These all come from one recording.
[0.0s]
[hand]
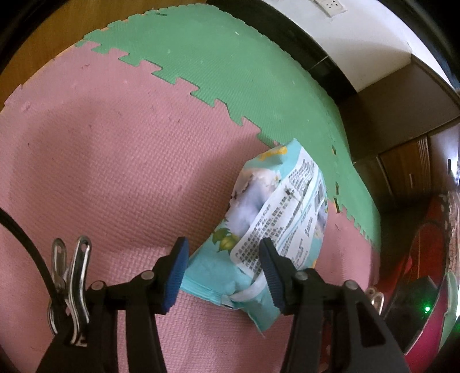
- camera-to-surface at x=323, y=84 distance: 52cm
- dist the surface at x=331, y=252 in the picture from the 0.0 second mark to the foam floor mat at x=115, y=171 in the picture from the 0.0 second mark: 32cm
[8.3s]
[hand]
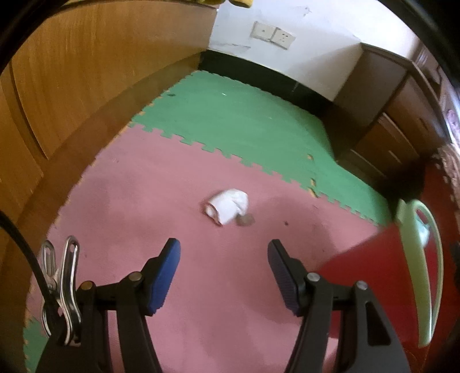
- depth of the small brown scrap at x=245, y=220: 33cm
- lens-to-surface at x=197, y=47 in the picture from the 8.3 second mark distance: 49cm
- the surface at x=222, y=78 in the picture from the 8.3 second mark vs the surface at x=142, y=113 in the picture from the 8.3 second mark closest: the surface at x=142, y=113 in the picture from the 8.3 second mark
